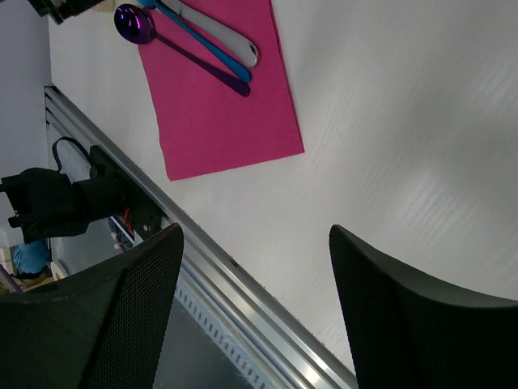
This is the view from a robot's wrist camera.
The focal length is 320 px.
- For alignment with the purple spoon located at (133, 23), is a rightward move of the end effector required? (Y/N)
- N
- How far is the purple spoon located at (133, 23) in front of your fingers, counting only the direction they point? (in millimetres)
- 283 mm.
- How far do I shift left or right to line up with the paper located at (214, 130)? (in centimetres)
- About 4.5 cm to the left.
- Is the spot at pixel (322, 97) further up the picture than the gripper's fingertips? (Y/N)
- Y.
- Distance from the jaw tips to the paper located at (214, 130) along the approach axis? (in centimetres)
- Something like 18.1 cm.
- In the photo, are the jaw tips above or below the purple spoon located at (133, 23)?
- In the photo, the jaw tips are below the purple spoon located at (133, 23).
